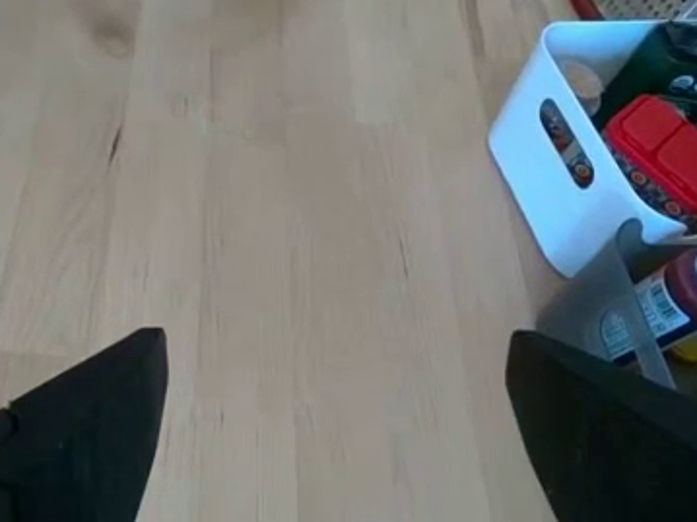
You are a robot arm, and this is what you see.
Question: Distance of pixel (635, 398) relative to pixel (529, 65)?
Options: 13.0 inches | 22.9 inches | 7.4 inches | 4.2 inches
Answer: 13.0 inches

Question: What's the depth of pixel (150, 389) in this frame?
Options: 33.0 inches | 7.6 inches | 15.8 inches | 3.7 inches
Answer: 3.7 inches

Question: Now find how far pixel (292, 92) is from pixel (542, 173).
Options: 6.3 inches | 3.2 inches | 1.6 inches | 12.4 inches
Answer: 6.3 inches

Question: Please tell me whether pixel (635, 398) or pixel (668, 173) is farther from the camera.
Options: pixel (635, 398) | pixel (668, 173)
Answer: pixel (668, 173)

Question: how far is pixel (668, 173) from pixel (426, 453) in real life
Options: 7.3 inches | 11.0 inches
Answer: 7.3 inches

